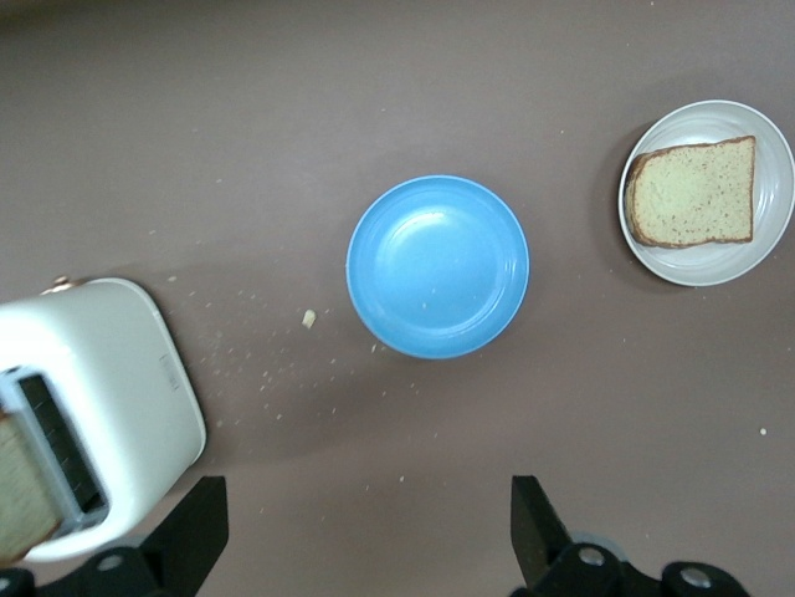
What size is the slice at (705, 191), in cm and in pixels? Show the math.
Actual span ≈ 14.0 cm
Edge pixels: (624, 198), (752, 188)
Apparent span = √((752 − 624)² + (198 − 188)²) = 128 px
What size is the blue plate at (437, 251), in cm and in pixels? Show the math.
Actual span ≈ 19.9 cm
Edge pixels: (372, 332), (502, 202)
Apparent span = √((502 − 372)² + (332 − 202)²) = 184 px
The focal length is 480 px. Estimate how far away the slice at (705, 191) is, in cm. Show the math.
Distance = focal length × actual span ÷ apparent span = 480 × 14.0 ÷ 128 = 52.5 cm
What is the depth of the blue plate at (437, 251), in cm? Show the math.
Distance = focal length × actual span ÷ apparent span = 480 × 19.9 ÷ 184 = 51.9 cm
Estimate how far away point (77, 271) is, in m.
0.529
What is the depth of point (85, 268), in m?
0.529
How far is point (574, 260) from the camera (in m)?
0.552
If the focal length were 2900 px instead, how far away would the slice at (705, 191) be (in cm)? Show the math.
Distance = focal length × actual span ÷ apparent span = 2900 × 14.0 ÷ 128 = 317.2 cm
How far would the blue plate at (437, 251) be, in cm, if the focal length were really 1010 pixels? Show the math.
Distance = focal length × actual span ÷ apparent span = 1010 × 19.9 ÷ 184 = 109.2 cm
